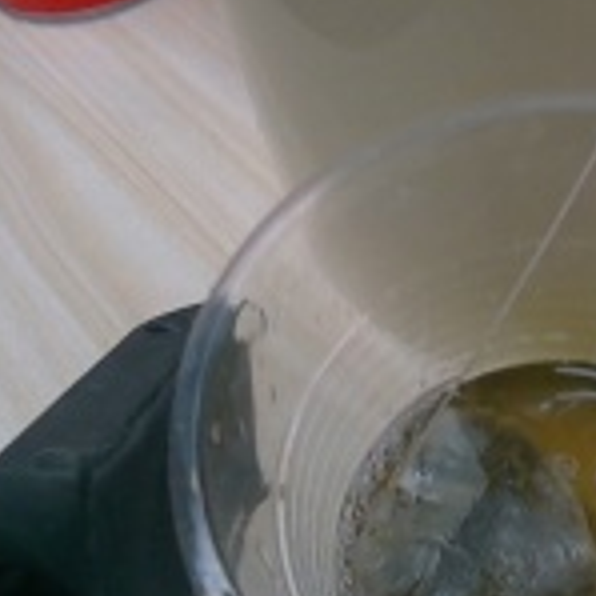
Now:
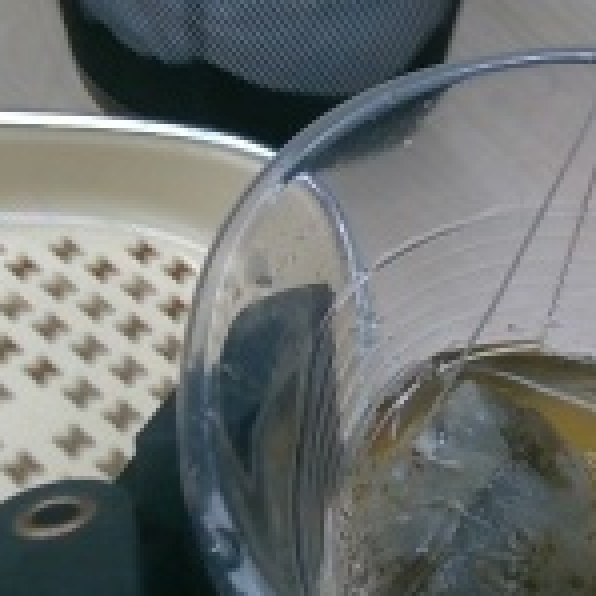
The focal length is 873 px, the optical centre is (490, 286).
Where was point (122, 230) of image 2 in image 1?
out of view
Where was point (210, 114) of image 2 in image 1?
out of view
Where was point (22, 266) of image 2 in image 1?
out of view
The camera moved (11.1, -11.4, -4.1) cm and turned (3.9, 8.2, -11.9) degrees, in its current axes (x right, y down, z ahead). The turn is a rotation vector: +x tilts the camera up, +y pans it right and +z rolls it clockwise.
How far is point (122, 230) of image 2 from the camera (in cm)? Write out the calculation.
Match in image 1: out of view, so can't triangulate
Estimated depth ≈ 23.0 cm
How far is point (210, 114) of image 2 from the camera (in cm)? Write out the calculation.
Match in image 1: out of view, so can't triangulate
Estimated depth ≈ 37.8 cm
